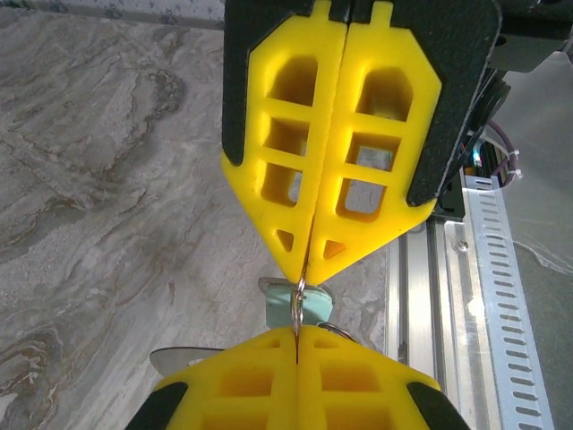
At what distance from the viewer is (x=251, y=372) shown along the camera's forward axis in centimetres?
7.2

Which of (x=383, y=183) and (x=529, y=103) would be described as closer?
(x=383, y=183)

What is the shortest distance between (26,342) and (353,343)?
13.01 inches

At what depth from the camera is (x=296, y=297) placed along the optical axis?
9.9 centimetres

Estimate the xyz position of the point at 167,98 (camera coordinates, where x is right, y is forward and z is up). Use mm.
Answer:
(-172, 489, 164)

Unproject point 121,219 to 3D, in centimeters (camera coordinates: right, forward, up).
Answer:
(-17.9, 36.9, -0.4)

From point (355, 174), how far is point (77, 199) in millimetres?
395

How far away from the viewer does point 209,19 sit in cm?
67.1

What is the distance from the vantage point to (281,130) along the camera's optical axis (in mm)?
84

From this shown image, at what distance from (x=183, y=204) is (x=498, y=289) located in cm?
33.0

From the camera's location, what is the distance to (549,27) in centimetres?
9.1

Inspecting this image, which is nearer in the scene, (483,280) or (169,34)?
(483,280)

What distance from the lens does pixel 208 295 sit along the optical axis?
323mm

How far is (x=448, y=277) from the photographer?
1.114 ft

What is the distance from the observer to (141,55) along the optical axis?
21.69 inches

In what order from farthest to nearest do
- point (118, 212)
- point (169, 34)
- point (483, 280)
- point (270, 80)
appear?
point (169, 34) → point (118, 212) → point (483, 280) → point (270, 80)
